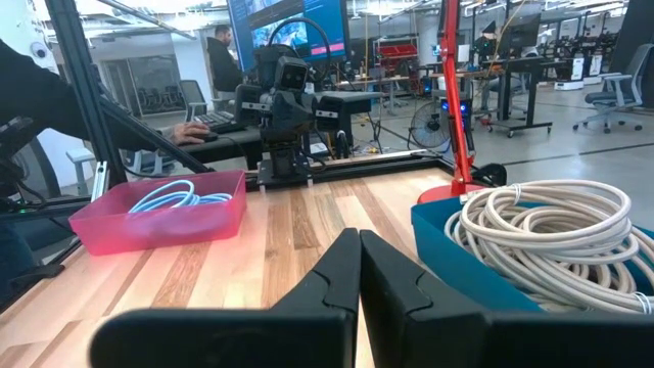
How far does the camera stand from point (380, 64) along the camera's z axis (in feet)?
15.76

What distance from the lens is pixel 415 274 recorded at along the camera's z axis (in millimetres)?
71

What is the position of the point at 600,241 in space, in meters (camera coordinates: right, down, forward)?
(0.232, 0.048, 0.281)

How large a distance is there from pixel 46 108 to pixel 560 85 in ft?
21.73

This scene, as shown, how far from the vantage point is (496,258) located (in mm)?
326

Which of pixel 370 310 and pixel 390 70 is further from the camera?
pixel 390 70

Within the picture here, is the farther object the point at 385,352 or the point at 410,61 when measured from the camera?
the point at 410,61

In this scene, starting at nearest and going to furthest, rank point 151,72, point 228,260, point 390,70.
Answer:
point 228,260 → point 151,72 → point 390,70

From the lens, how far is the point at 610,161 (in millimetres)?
3324

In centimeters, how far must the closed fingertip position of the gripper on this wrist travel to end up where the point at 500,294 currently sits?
23.8

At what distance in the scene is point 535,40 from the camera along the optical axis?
4.47 m

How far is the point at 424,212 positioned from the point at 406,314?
0.40m

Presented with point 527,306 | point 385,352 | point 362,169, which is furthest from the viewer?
point 362,169

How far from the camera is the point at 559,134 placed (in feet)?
14.37

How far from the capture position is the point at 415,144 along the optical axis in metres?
4.25

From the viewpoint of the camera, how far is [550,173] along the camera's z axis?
3.13m

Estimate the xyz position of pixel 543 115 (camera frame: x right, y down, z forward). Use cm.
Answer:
(339.9, -112.0, 520.9)

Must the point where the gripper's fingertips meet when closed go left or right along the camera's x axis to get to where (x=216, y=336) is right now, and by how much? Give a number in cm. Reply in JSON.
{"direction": "left", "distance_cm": 2.2}

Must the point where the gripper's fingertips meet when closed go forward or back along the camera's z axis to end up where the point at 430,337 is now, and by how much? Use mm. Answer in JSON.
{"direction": "back", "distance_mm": 60}

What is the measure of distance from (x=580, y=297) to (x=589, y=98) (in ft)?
19.22

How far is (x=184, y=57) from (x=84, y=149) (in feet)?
10.21

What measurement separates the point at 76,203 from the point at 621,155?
451.6cm

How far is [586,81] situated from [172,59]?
19.951 ft

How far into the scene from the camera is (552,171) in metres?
3.18

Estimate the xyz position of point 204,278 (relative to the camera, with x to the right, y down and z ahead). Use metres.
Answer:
(-0.166, 0.124, 0.442)

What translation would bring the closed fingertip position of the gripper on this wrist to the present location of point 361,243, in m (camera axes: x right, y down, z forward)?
(-0.002, -0.003, -0.019)

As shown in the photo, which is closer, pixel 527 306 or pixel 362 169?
pixel 527 306
